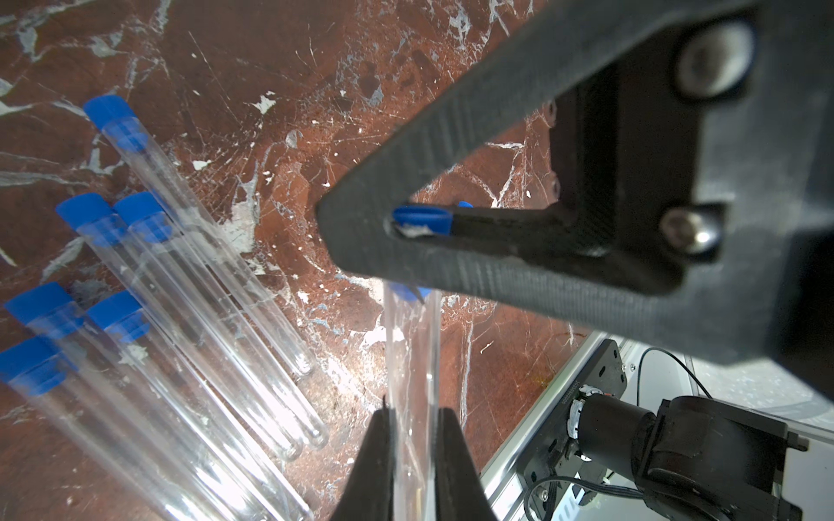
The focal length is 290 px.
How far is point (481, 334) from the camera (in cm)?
26.3
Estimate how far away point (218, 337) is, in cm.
15.7
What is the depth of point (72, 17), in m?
0.134
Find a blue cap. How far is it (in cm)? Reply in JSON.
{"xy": [114, 313], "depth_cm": 12.9}
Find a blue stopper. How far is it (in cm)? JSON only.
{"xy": [108, 111], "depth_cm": 12.9}
